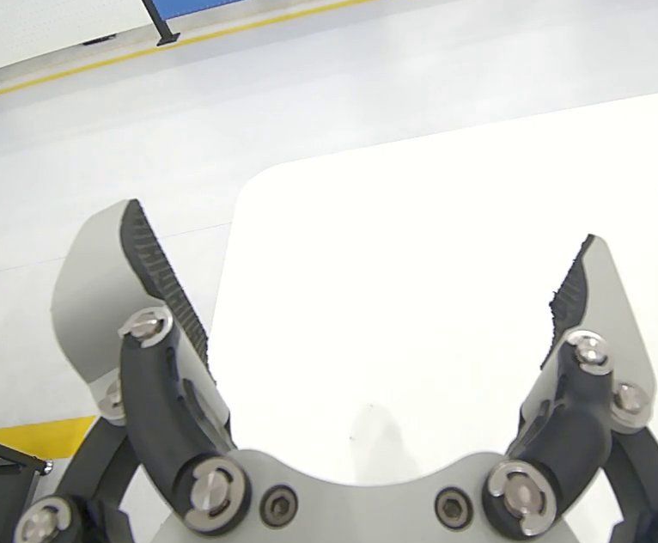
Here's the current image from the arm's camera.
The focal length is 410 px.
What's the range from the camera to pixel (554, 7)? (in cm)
182.0
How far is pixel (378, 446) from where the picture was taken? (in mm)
261
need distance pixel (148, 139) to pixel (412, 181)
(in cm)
180.1
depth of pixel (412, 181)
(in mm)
382
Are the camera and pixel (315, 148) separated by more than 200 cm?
No
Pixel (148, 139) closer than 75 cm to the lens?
No
